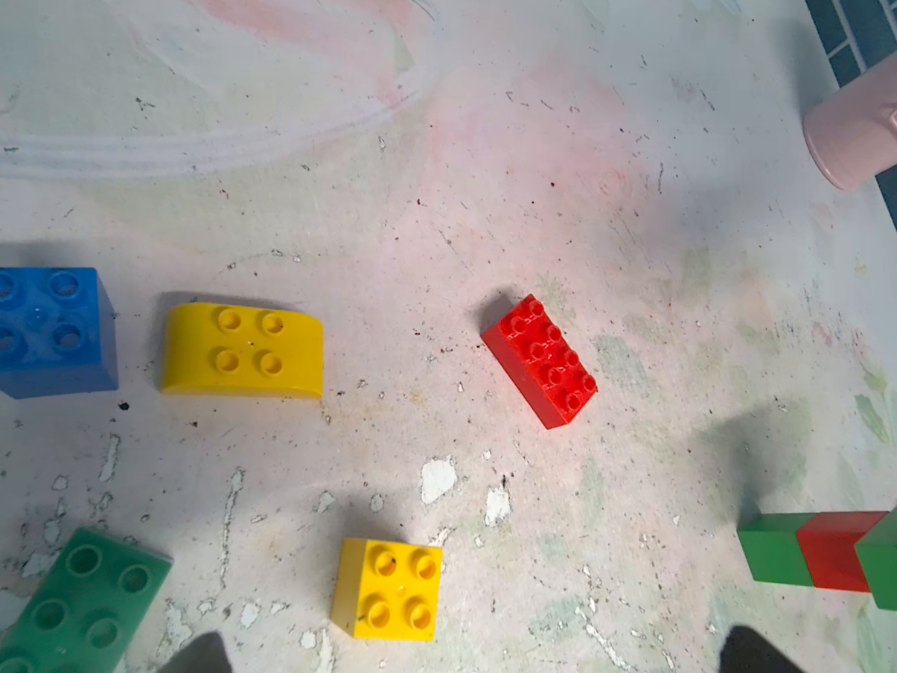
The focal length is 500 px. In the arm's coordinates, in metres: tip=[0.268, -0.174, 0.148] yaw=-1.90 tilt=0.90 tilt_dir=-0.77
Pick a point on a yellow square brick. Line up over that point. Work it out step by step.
Yellow square brick: at (388, 576)
Going straight down, the gripper lands at: (320, 579)
Error right in the picture ≈ 0.016 m
Error up in the picture ≈ 0.003 m
Picture right, in the arm's axes = (cos(yaw), sin(yaw)) = (cos(-1.90), sin(-1.90)) = (-0.323, -0.946)
Picture up, in the arm's axes = (-sin(yaw), cos(yaw)) = (0.946, -0.323)
Move = error right * picture right + error up * picture up = 0.016 * (-0.323, -0.946) + 0.003 * (0.946, -0.323) = (-0.002, -0.016) m
Target = tip + move = (0.268, -0.174) + (-0.002, -0.016) = (0.266, -0.190) m
Distance to move = sqrt((-0.002)^2 + (-0.016)^2) = 0.016 m
Lined up to begin with (within 0.02 m)? 0.016 < 0.02, so yes
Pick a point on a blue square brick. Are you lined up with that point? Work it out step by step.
Blue square brick: at (41, 313)
Going straight down, the gripper lands at: (320, 579)
Error right in the picture ≈ -0.102 m
Error up in the picture ≈ 0.080 m
Picture right, in the arm's axes = (cos(yaw), sin(yaw)) = (cos(-1.90), sin(-1.90)) = (-0.323, -0.946)
Picture up, in the arm's axes = (-sin(yaw), cos(yaw)) = (0.946, -0.323)
Move = error right * picture right + error up * picture up = -0.102 * (-0.323, -0.946) + 0.080 * (0.946, -0.323) = (0.109, 0.071) m
Target = tip + move = (0.268, -0.174) + (0.109, 0.071) = (0.377, -0.103) m
Distance to move = sqrt(0.109^2 + 0.071^2) = 0.130 m
Lined up (within 0.02 m)? 0.130 >= 0.02, so no
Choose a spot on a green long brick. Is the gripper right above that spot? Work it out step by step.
Green long brick: at (770, 536)
Going straight down, the gripper lands at: (320, 579)
Error right in the picture ≈ 0.267 m
Error up in the picture ≈ 0.014 m
Picture right, in the arm's axes = (cos(yaw), sin(yaw)) = (cos(-1.90), sin(-1.90)) = (-0.323, -0.946)
Picture up, in the arm's axes = (-sin(yaw), cos(yaw)) = (0.946, -0.323)
Move = error right * picture right + error up * picture up = 0.267 * (-0.323, -0.946) + 0.014 * (0.946, -0.323) = (-0.073, -0.257) m
Target = tip + move = (0.268, -0.174) + (-0.073, -0.257) = (0.195, -0.431) m
Distance to move = sqrt((-0.073)^2 + (-0.257)^2) = 0.267 m
Lined up (within 0.02 m)? 0.267 >= 0.02, so no
